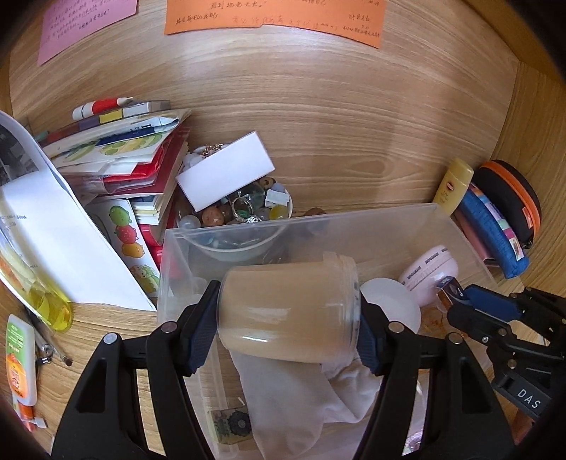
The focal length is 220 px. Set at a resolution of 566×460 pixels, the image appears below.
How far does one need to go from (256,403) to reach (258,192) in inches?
6.50

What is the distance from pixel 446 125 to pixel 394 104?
106mm

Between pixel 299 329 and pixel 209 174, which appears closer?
pixel 299 329

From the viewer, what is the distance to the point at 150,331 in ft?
0.500

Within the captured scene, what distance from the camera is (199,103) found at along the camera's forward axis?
0.172 meters

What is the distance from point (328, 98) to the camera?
0.190 meters

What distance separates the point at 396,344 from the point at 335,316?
29 millimetres

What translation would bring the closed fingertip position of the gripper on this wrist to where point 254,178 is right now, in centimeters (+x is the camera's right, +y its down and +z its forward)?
(-2.2, -7.3, 2.8)

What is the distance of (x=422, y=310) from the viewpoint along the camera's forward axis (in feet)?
0.583

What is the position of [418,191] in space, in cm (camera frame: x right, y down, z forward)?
(22.1, -6.3, 30.3)

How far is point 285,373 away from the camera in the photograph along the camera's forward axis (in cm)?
10.0

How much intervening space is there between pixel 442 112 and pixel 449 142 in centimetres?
5.8

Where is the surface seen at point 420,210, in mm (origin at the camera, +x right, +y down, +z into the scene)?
(136, -19, 184)

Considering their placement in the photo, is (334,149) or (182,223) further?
(334,149)

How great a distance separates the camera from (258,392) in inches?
3.89

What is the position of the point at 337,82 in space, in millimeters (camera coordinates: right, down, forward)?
(54, -148, 178)

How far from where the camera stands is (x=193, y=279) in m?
0.169

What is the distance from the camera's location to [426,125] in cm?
22.1

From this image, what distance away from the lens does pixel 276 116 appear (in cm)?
19.8

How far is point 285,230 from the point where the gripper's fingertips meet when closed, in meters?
0.044

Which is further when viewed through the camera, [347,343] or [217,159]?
[217,159]

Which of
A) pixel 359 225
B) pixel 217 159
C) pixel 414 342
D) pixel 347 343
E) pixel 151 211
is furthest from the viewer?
pixel 359 225

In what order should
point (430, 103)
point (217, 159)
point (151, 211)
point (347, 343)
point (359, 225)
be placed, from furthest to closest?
1. point (430, 103)
2. point (359, 225)
3. point (217, 159)
4. point (151, 211)
5. point (347, 343)

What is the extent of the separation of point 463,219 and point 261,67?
0.358 metres

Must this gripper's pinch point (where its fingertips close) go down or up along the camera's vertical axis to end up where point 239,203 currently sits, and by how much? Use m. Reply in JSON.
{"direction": "up", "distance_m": 0.056}

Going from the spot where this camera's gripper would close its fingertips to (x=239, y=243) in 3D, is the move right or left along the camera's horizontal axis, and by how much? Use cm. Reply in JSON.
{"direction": "left", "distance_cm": 3.3}

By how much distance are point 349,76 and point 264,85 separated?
0.285 ft
